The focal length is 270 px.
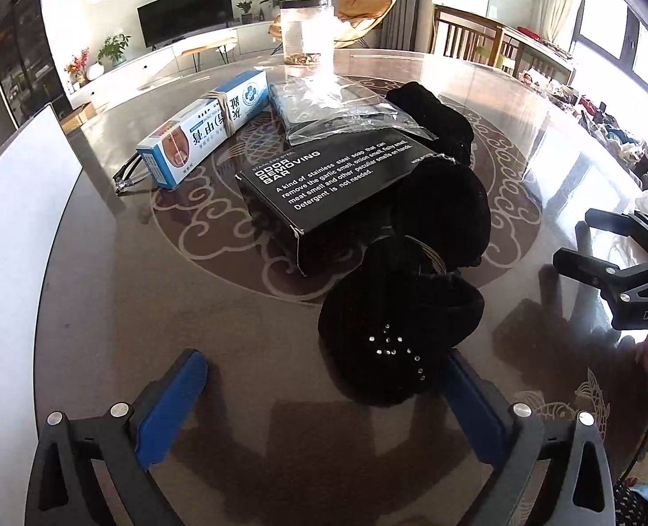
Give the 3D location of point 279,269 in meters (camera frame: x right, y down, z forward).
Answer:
(-0.023, 0.003, 0.140)

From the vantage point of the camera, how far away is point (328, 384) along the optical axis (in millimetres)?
108

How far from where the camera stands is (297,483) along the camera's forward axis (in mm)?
83

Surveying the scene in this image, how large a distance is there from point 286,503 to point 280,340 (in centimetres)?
7.5

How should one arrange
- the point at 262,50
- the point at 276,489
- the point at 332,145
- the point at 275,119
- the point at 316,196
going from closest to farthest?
the point at 276,489 → the point at 316,196 → the point at 332,145 → the point at 275,119 → the point at 262,50

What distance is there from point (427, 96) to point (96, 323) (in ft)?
0.962

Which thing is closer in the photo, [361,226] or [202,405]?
[202,405]

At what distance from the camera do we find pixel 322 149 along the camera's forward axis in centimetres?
14.2

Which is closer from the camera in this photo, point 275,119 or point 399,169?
point 399,169

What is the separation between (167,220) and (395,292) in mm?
152

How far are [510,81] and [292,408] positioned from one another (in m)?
0.787

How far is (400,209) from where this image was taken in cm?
12.6

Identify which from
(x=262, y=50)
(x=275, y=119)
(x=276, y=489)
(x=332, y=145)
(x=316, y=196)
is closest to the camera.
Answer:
(x=276, y=489)

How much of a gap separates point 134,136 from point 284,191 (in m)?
0.269

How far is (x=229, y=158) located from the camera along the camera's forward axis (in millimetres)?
197

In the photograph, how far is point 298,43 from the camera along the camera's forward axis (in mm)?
323

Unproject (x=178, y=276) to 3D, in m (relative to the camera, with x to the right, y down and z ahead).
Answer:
(-0.081, 0.007, 0.137)

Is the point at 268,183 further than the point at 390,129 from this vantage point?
No

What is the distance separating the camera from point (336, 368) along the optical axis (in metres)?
0.112

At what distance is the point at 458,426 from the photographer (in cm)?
9.4

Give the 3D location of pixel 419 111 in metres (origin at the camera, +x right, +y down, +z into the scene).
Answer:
(0.078, -0.124, 0.189)

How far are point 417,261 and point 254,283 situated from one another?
0.079 meters

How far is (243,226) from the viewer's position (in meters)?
0.156
